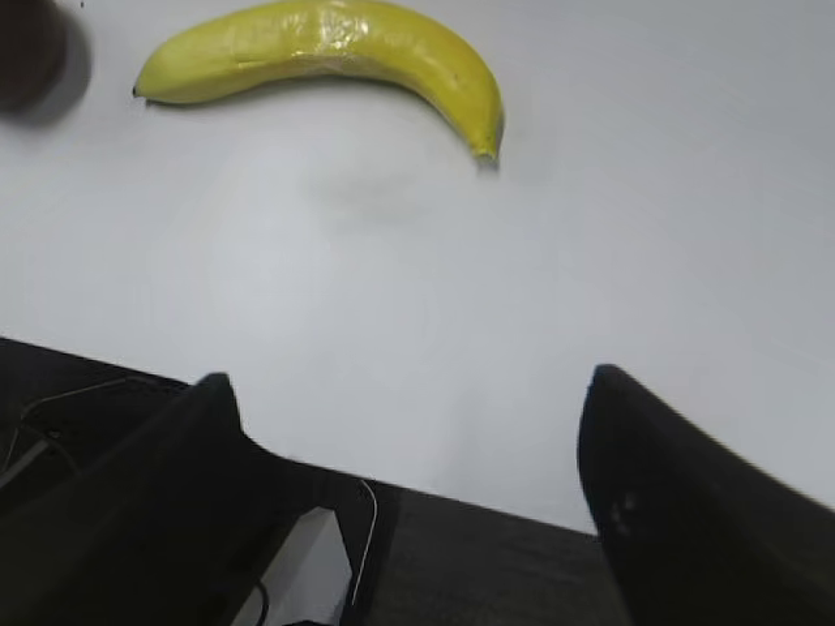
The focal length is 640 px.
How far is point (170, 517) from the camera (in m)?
0.09
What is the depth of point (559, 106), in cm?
31.7
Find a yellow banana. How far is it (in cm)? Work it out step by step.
Pixel: (328, 54)
Edge pixels: (175, 35), (500, 95)
Apparent size = sqrt((500 - 175)^2 + (95 - 35)^2) = 330 px
Physical size: about 15.0 cm
Distance from the camera = focal length * physical size / apparent size = 640 * 15.0 / 330 = 29.1 cm
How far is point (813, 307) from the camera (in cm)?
30.6
